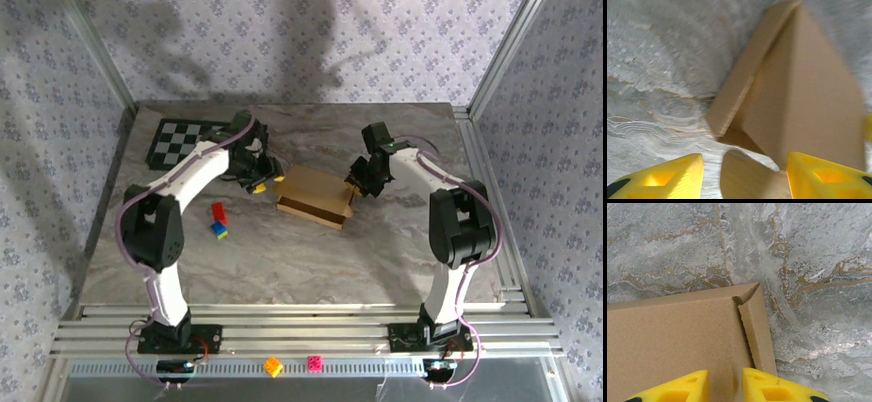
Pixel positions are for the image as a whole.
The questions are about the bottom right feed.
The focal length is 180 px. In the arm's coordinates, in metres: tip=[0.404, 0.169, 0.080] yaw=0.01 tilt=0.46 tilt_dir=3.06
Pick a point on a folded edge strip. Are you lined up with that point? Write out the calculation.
Folded edge strip: pixel (758, 331)
Going straight down, the gripper lands at: (727, 375)
Error right in the picture ~ 0.007 m
Error up in the picture ~ 0.013 m
Picture right, in the arm's axes = (cos(yaw), sin(yaw)) = (cos(0.01), sin(0.01)) = (1.000, 0.010)
Picture up, in the arm's axes = (-sin(yaw), cos(yaw)) = (-0.010, 1.000)
Move = error right * picture right + error up * picture up = 0.007 * (1.000, 0.010) + 0.013 * (-0.010, 1.000) = (0.007, 0.013) m
Target = tip + move = (0.404, 0.169) + (0.007, 0.013) = (0.411, 0.182) m
Length of the move = sqrt(0.007**2 + 0.013**2) = 0.015 m
Lined up (within 0.02 m)? 0.015 < 0.02, so yes
